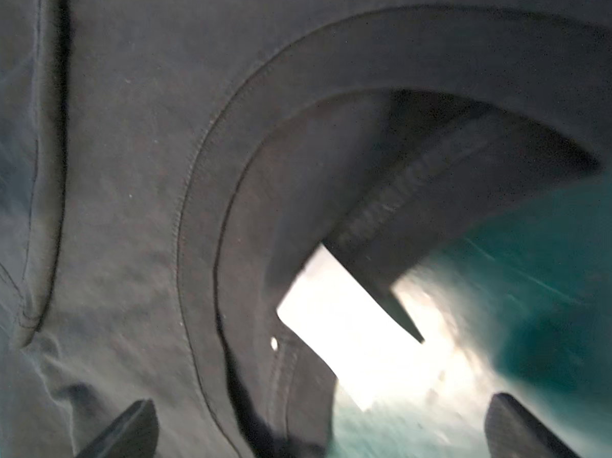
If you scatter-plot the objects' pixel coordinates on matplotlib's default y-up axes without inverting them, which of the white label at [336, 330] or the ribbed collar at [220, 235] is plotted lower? The ribbed collar
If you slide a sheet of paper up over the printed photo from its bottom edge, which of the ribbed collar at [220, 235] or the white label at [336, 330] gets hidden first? The white label
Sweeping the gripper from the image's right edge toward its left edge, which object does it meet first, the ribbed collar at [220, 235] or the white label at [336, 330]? The white label
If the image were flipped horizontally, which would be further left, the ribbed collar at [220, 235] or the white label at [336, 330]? The white label
